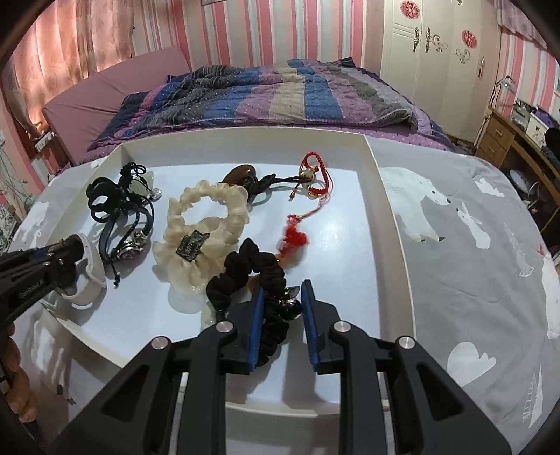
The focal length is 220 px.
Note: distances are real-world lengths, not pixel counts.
The direct distance between point (x=111, y=317) and point (x=170, y=168) works out to 185 millimetres.
Between point (x=170, y=168) and point (x=111, y=317), the one that lies farther from the camera is point (x=170, y=168).
From where the picture was taken, point (x=167, y=275) is about 147 millimetres away.
